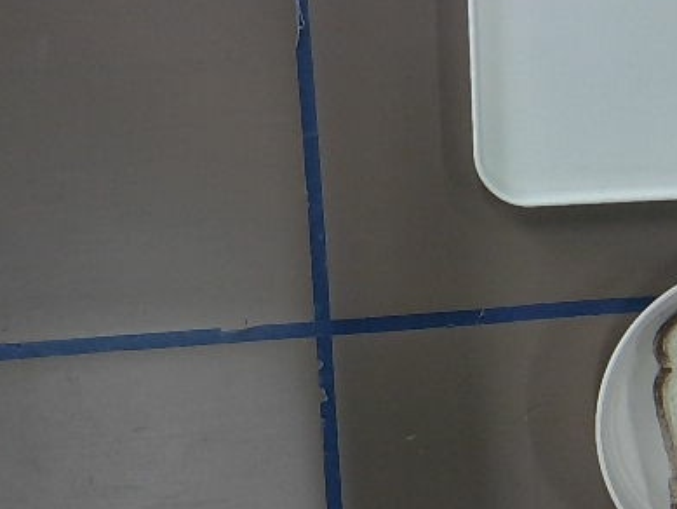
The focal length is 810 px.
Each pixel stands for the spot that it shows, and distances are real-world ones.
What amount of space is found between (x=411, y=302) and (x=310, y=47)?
170mm

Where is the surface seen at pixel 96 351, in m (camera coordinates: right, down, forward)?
(-0.151, 0.060, 0.499)

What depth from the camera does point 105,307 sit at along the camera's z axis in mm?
499

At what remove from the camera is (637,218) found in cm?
51.8

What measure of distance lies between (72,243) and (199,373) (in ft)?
0.370

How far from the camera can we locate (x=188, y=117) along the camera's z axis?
501 millimetres

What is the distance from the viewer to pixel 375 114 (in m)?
0.508

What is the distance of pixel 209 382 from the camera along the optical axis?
19.83 inches

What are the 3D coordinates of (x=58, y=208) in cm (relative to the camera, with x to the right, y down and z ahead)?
(-17.3, -2.8, 49.7)

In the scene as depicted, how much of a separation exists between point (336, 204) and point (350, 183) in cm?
1.6

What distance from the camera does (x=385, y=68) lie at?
0.508 metres

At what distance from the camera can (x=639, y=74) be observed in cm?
51.6

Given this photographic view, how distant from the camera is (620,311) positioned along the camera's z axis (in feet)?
1.698

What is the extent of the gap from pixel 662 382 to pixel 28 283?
0.399m

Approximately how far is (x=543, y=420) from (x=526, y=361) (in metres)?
0.040

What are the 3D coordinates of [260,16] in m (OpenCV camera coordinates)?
(-0.048, -0.146, 0.503)

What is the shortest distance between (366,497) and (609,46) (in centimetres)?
32.3

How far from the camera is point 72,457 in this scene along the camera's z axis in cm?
49.9
